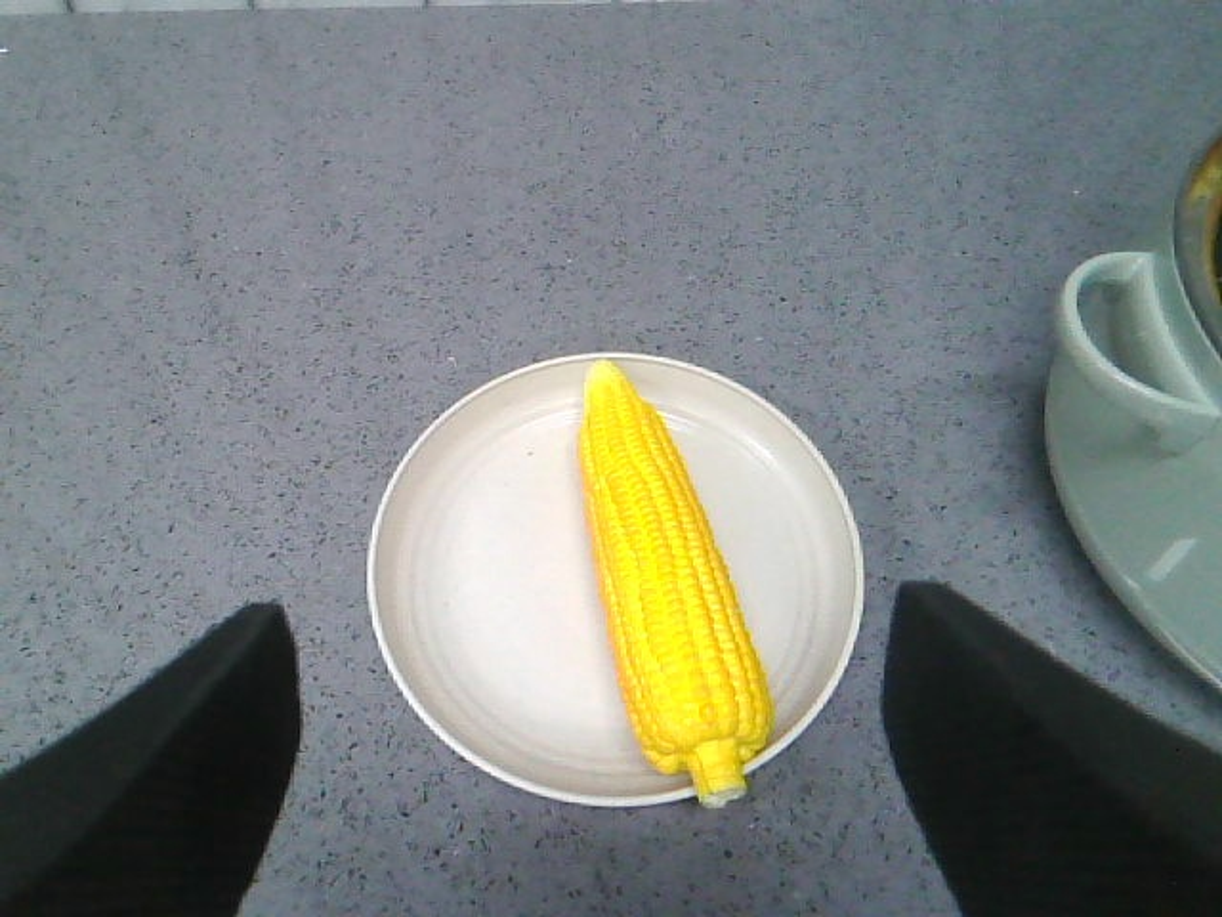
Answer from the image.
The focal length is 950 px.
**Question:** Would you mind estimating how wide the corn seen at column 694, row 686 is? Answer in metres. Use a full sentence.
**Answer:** The span of the corn seen at column 694, row 686 from edge to edge is 0.047m.

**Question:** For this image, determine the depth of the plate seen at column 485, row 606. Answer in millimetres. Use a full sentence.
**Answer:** The camera sees the plate seen at column 485, row 606 at a depth of 383mm.

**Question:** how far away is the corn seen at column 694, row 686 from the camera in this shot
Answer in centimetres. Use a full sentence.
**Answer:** The distance between the lens and the corn seen at column 694, row 686 is 31.6cm.

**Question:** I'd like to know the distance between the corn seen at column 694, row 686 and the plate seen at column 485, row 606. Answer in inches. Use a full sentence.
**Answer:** The estimated distance from the plate seen at column 485, row 606 to the corn seen at column 694, row 686 is 4.0in.

